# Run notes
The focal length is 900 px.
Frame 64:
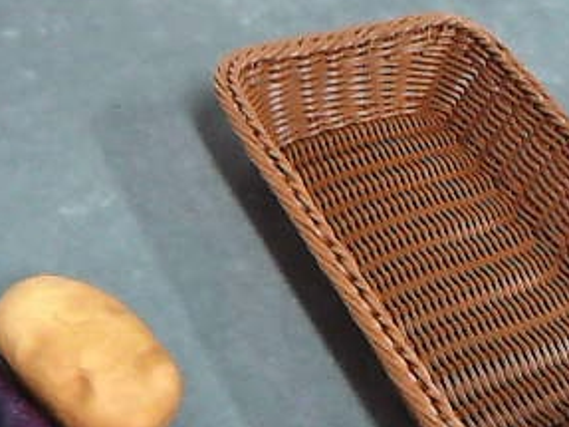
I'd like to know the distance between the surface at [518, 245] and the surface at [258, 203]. Approx. 15.7 cm
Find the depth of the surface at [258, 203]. Approx. 53.8 cm
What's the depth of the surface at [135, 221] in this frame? Approx. 51.2 cm
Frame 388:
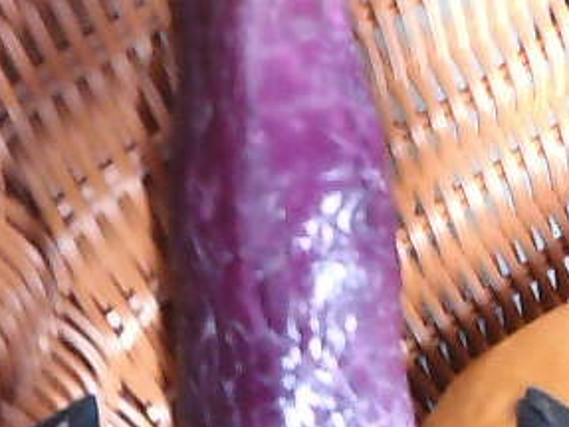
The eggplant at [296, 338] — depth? Approx. 16.6 cm
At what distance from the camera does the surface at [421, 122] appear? Approx. 17.9 cm
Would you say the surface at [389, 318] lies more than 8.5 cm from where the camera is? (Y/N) Y
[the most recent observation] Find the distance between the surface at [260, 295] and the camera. Approx. 16.7 cm
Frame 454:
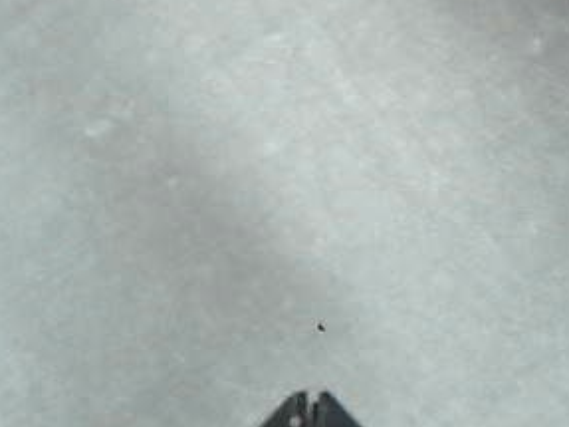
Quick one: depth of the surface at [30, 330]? Approx. 45.5 cm
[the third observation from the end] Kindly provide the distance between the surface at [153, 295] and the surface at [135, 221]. Approx. 5.2 cm
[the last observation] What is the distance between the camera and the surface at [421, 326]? Approx. 43.2 cm
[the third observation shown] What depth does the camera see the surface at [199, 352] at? Approx. 44.0 cm
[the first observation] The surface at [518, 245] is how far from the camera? Approx. 53.3 cm
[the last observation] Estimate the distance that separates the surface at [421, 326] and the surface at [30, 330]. Approx. 19.5 cm
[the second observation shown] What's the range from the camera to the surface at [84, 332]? Approx. 18.0 cm
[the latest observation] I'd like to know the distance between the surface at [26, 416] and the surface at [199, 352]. Approx. 8.8 cm
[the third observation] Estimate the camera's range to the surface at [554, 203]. Approx. 45.1 cm
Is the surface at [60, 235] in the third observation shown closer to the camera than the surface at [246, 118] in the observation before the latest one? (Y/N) N
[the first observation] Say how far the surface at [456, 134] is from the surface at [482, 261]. Approx. 10.7 cm
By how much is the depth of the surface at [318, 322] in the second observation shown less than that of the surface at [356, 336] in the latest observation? 26.8 cm
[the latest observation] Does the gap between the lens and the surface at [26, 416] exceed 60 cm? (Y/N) N
